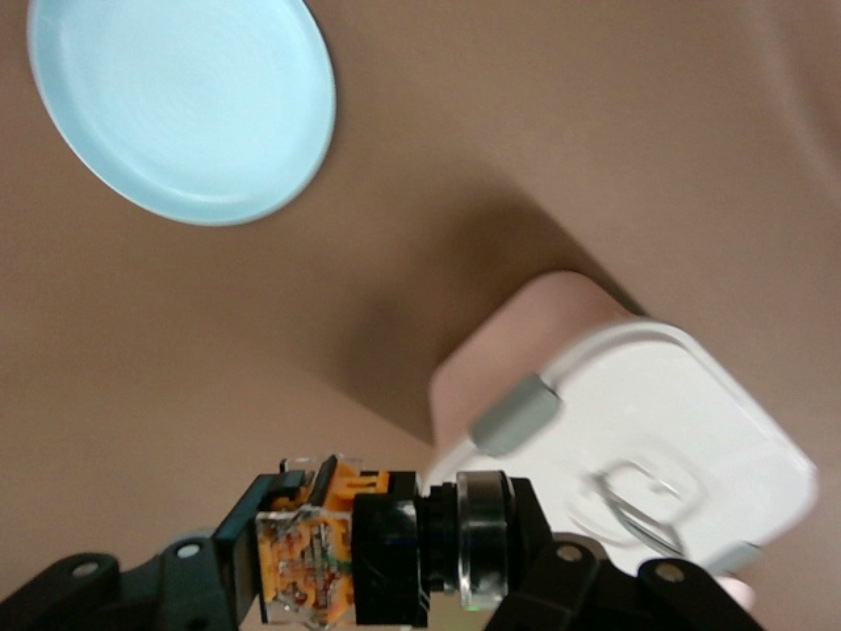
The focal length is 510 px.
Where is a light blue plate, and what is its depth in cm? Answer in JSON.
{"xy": [197, 104], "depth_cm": 35.0}
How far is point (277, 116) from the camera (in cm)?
36.0
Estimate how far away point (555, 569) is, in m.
0.105
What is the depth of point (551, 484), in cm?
38.8
